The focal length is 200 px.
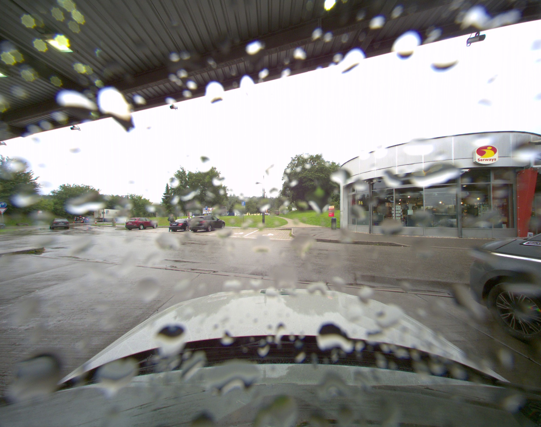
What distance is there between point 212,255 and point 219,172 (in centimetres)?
4973

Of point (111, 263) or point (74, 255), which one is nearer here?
point (111, 263)

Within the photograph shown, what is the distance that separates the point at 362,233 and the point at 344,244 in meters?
4.26

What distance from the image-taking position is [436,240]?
10050 mm

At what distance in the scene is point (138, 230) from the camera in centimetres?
2500

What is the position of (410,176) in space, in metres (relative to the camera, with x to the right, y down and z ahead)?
(8.16, -2.10, 12.14)

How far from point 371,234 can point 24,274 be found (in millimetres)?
14543

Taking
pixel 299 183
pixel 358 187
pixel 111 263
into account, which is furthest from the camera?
pixel 299 183

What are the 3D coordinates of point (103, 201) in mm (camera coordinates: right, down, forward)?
(-61479, -3879, 72673)

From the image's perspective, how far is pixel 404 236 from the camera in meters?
11.2

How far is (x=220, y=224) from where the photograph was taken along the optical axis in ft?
74.1

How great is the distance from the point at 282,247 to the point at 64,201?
71.7 metres

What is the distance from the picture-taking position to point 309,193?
50.2 meters

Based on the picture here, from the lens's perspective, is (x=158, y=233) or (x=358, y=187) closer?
(x=358, y=187)

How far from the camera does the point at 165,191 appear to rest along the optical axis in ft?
156

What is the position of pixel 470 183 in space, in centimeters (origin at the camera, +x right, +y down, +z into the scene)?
(1050, -152, 1083)

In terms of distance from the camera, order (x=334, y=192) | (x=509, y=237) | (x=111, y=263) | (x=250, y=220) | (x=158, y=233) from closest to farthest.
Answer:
1. (x=509, y=237)
2. (x=111, y=263)
3. (x=158, y=233)
4. (x=250, y=220)
5. (x=334, y=192)

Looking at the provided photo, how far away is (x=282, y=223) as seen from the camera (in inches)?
981

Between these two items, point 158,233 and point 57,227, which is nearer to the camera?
point 158,233

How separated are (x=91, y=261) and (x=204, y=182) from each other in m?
47.3

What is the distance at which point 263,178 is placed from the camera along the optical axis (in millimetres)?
23502

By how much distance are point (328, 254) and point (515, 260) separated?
5.45 metres

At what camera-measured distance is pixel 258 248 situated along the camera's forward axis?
9207mm
